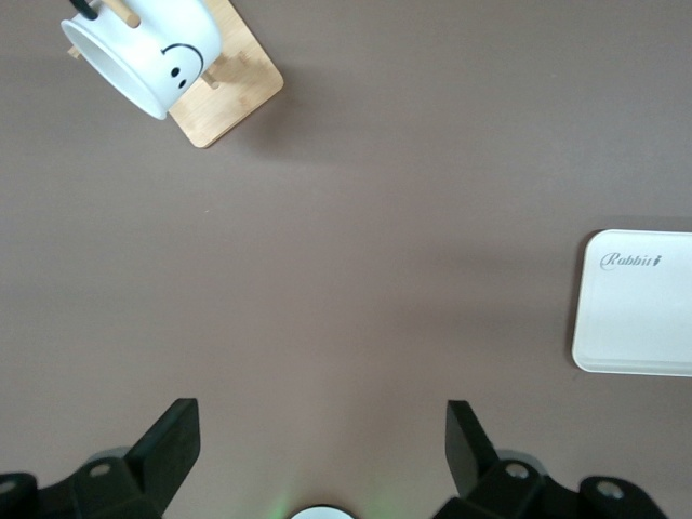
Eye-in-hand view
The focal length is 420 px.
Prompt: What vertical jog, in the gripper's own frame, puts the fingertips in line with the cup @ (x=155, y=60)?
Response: up by 0.206 m

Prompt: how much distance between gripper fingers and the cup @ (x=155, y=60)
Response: 0.306 m

